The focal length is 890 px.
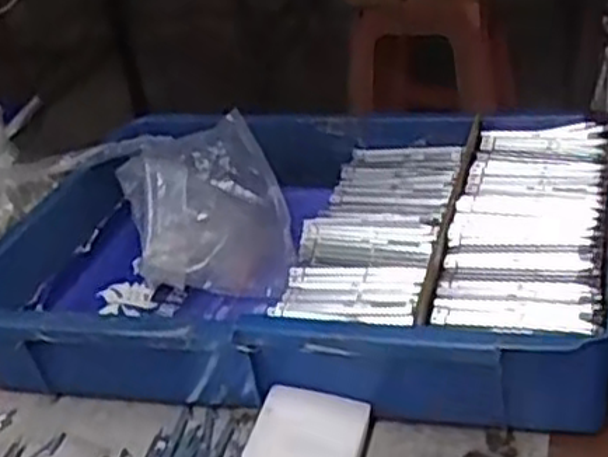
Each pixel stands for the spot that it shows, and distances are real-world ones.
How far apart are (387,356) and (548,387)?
3.45 inches

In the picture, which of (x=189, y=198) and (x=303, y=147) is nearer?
(x=189, y=198)

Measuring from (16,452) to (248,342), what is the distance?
16.9cm

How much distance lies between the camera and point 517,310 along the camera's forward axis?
496 millimetres

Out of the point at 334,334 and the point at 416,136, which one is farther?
the point at 416,136

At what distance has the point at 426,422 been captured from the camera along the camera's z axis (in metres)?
0.52

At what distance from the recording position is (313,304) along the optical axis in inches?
22.28

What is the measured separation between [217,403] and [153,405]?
0.142ft

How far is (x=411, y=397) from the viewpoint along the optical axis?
50.6 cm

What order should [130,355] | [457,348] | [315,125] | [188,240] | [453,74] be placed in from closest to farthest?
[457,348] < [130,355] < [188,240] < [315,125] < [453,74]

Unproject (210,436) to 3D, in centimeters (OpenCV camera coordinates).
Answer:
(-5.5, 12.4, 54.7)

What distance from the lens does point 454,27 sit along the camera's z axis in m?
1.65

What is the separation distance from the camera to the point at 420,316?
1.614 ft

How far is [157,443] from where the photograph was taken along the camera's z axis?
1.788ft

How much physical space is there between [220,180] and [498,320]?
261 millimetres

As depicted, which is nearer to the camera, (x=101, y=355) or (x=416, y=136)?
(x=101, y=355)

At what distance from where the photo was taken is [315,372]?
510mm

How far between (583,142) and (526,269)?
15.4 cm

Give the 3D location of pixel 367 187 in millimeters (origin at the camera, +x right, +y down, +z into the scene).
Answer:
(48, -31, 666)

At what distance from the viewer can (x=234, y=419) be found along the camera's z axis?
1.802ft

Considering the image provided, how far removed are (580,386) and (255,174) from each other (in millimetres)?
309

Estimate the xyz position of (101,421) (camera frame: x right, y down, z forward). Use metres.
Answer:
(-0.125, 0.119, 0.573)

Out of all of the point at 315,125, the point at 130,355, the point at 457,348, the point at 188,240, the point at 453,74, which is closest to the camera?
the point at 457,348
